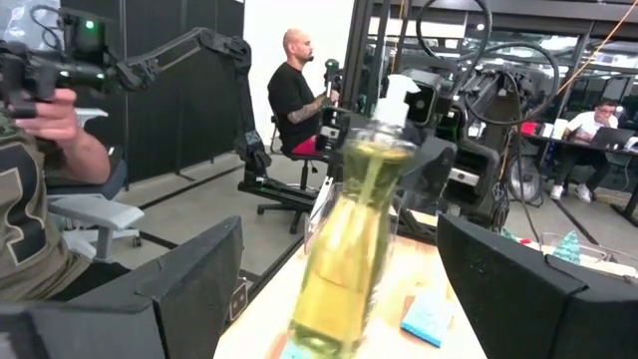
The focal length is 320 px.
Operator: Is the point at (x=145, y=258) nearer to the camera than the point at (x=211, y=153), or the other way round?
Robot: the point at (x=145, y=258)
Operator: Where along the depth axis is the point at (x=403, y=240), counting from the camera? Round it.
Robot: 0.8 meters
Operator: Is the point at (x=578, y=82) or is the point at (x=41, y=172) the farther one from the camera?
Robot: the point at (x=578, y=82)
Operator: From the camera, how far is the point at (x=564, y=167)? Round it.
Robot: 3.7 meters
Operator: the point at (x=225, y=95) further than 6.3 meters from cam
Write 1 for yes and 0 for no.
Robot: 0
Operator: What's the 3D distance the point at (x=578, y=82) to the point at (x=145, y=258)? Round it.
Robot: 4.9 meters
